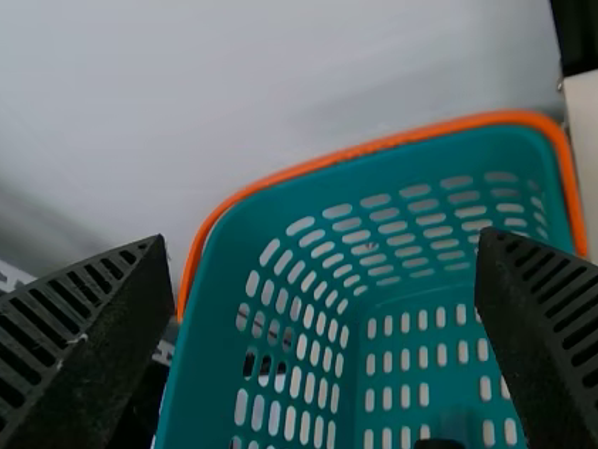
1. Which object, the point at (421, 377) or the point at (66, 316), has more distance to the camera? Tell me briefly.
The point at (421, 377) is further away.
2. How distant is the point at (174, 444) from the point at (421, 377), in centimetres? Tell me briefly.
roughly 23 cm
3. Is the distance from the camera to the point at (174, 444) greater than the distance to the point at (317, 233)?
nope
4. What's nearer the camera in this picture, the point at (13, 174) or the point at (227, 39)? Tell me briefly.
It's the point at (227, 39).
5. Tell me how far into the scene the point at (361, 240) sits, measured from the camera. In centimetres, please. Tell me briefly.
The camera is 47 cm from the point at (361, 240).
